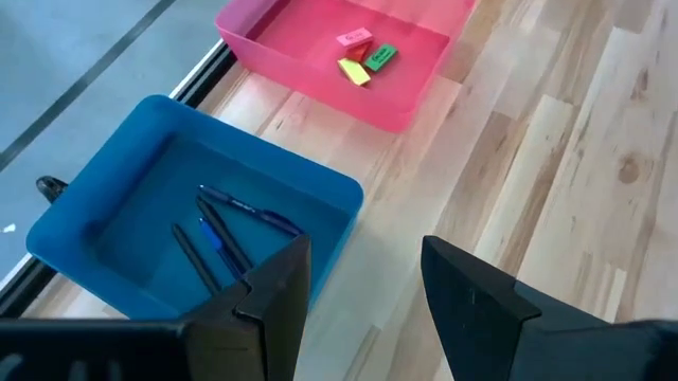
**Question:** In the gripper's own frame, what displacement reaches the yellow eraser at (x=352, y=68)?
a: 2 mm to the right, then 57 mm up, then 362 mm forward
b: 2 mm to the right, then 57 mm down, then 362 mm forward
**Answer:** a: 2 mm to the right, then 57 mm up, then 362 mm forward

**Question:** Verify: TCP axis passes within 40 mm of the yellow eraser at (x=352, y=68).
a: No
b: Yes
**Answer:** a: No

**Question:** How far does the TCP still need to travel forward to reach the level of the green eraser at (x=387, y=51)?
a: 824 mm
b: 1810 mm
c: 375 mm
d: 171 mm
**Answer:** c: 375 mm

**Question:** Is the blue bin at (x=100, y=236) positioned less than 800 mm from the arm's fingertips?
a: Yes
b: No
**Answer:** a: Yes

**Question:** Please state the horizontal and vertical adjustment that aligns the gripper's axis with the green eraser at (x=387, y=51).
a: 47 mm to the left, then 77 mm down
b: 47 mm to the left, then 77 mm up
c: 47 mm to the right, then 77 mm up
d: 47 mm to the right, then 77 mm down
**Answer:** c: 47 mm to the right, then 77 mm up

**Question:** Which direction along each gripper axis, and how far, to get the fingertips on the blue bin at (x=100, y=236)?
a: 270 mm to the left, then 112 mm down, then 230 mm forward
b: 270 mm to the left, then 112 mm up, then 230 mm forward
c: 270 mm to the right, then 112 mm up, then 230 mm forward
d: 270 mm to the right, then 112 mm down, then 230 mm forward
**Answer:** a: 270 mm to the left, then 112 mm down, then 230 mm forward

